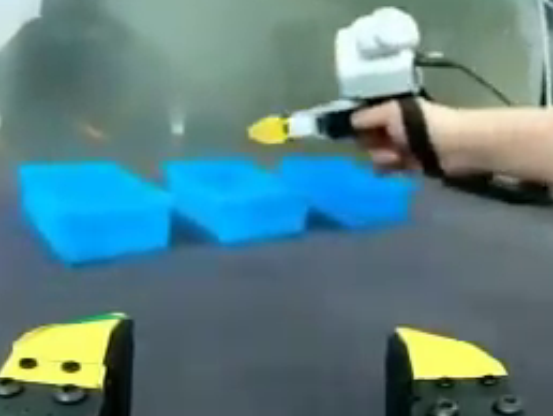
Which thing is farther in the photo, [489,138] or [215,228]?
[215,228]

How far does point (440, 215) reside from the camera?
68.4 centimetres

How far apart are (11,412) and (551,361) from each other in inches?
13.63

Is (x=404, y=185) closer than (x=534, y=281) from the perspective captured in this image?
No

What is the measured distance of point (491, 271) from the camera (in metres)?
0.466

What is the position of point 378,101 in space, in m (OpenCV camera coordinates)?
(0.092, -0.094, 0.396)

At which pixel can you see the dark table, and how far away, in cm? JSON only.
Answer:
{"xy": [253, 324], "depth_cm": 34.2}

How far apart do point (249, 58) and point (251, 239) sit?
0.357m

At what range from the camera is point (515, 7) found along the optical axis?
3.636ft

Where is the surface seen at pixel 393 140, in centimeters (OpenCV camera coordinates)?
(10.6, -5.9, 39.8)

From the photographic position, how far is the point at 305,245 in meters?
0.527

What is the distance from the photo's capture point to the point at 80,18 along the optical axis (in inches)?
22.29

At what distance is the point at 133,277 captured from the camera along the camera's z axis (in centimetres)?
40.0

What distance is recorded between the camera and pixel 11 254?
397 millimetres

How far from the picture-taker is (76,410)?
0.071 m

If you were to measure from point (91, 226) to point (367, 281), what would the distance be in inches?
10.25

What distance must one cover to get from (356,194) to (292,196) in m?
0.103

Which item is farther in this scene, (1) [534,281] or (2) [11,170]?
(2) [11,170]
